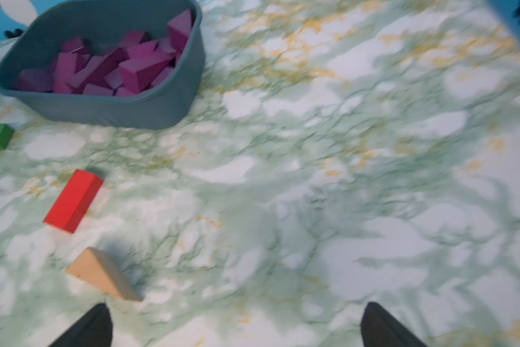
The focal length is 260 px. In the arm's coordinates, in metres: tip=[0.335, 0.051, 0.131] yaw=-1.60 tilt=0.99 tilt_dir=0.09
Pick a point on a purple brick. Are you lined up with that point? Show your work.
Purple brick: pixel (35, 79)
Going straight down, the gripper lands at: (260, 322)
Offset right in the picture ≈ -0.252 m
Offset up in the picture ≈ 0.237 m
Picture right, in the arm's axes = (cos(yaw), sin(yaw)) = (cos(-1.60), sin(-1.60)) = (-0.029, -1.000)
Picture up, in the arm's axes = (-sin(yaw), cos(yaw)) = (1.000, -0.029)
Move = offset right · picture right + offset up · picture up = -0.252 · (-0.029, -1.000) + 0.237 · (1.000, -0.029) = (0.244, 0.245) m
New position = tip + move = (0.335, 0.051) + (0.244, 0.245) = (0.579, 0.296) m
Distance to move = √(0.244² + 0.245²) = 0.346 m
Lined up (within 0.02 m)? 0.346 ≥ 0.02, so no
